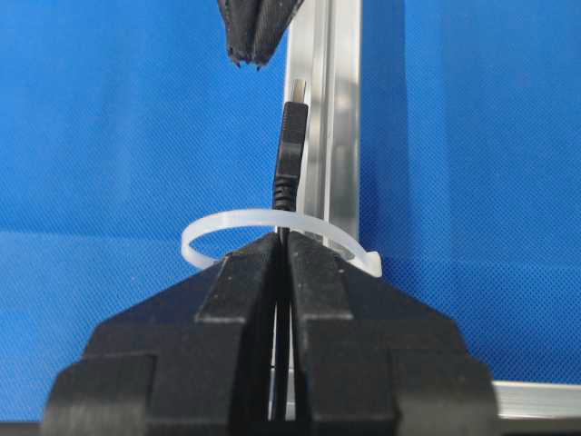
Operator: the camera and point (198, 373) less than 3.9 cm apart?
Robot: no
Operator: the camera and point (101, 267) less than 10 cm apart?
Robot: no
Operator: the camera and point (157, 105) less than 50 cm apart?
Robot: yes
Operator: the camera and point (19, 113) less than 17 cm apart?
Robot: no
Operator: the camera and point (107, 240) less than 10 cm apart?
Robot: no
